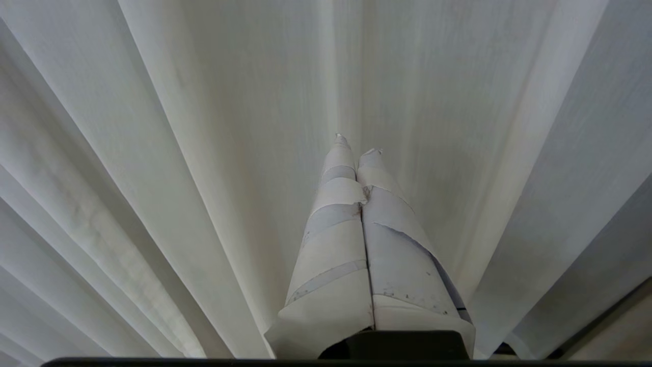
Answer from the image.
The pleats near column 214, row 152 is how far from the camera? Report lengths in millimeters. 358 millimeters
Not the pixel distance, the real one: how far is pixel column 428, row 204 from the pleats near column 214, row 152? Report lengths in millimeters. 256 millimeters
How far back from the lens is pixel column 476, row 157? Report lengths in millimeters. 346 millimeters
